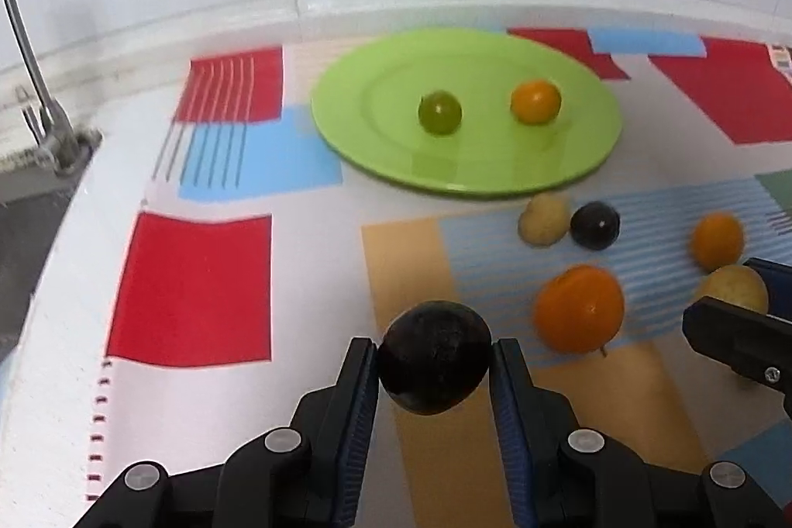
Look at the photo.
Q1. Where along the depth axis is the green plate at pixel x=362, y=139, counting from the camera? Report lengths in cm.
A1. 28.6 cm

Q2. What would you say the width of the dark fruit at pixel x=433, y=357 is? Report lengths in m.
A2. 0.030 m

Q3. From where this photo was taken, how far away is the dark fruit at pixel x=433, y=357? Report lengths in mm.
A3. 108 mm

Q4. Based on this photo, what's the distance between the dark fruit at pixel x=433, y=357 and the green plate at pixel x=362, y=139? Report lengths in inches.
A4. 8.0 in

